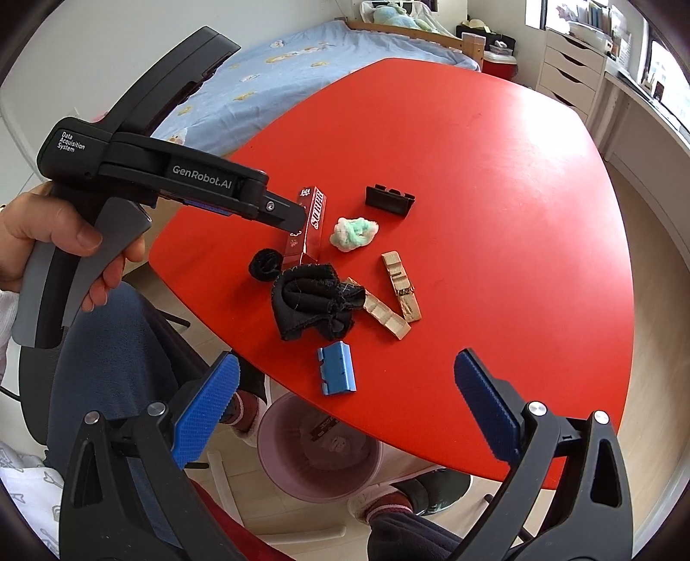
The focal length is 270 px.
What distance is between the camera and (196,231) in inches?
10.02

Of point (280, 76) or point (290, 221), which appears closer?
point (290, 221)

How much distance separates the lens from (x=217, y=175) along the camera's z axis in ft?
0.320

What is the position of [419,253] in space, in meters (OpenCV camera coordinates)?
(0.060, -0.021, 0.206)

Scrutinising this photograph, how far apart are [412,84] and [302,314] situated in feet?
1.582

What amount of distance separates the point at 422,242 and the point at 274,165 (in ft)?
0.662

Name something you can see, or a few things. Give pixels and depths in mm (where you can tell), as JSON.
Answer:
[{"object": "box", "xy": [311, 225]}, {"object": "black sock", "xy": [315, 300], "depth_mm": 144}, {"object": "bed", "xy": [276, 82], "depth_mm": 618}, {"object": "pink bin", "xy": [276, 458], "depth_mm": 397}]

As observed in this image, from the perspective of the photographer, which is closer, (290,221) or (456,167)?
(290,221)

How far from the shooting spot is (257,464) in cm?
52.2

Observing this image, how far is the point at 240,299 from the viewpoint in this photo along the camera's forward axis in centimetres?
20.5

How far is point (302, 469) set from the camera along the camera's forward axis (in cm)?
43.6

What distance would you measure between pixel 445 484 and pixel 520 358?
0.469 meters

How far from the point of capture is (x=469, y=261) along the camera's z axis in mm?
196

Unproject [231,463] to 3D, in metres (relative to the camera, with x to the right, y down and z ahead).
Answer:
(-0.294, 0.479, 0.524)

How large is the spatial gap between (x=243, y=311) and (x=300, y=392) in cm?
7.9

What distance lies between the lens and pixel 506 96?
0.358 m

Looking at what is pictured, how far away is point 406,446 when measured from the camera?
5.44 inches
